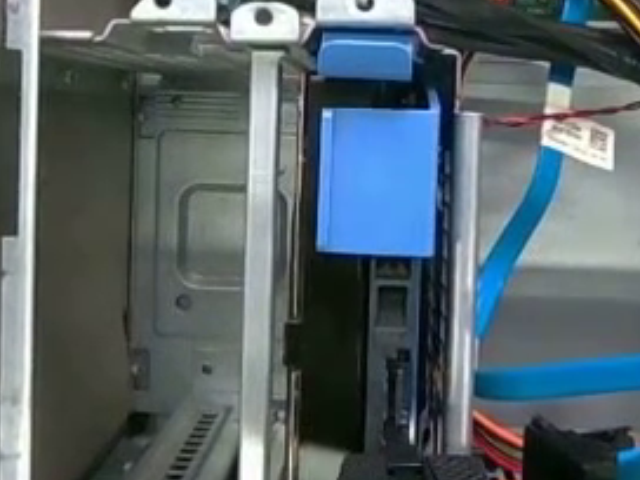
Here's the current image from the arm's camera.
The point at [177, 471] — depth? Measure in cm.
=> 26.9
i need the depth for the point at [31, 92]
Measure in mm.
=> 161
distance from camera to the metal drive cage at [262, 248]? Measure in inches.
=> 6.9
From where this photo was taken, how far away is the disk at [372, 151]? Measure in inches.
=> 6.6
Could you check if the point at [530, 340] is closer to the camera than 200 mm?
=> no
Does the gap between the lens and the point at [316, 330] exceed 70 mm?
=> yes
